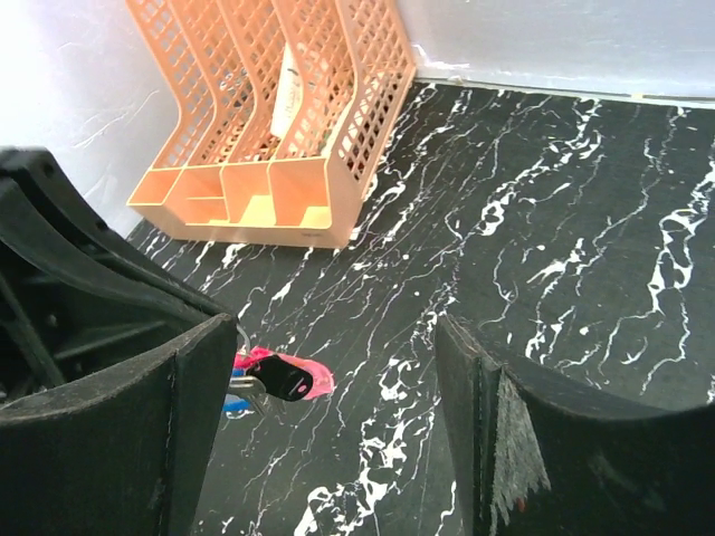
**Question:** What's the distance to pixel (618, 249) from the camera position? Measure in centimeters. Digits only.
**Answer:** 38.2

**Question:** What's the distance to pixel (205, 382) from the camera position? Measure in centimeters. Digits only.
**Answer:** 11.5

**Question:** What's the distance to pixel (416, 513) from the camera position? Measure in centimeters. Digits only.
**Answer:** 34.3

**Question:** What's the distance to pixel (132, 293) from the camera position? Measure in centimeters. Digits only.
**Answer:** 19.5

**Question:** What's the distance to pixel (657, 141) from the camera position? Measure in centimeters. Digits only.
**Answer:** 41.9

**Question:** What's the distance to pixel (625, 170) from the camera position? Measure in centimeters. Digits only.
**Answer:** 41.7

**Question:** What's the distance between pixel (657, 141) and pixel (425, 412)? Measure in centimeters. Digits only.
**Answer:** 34.0

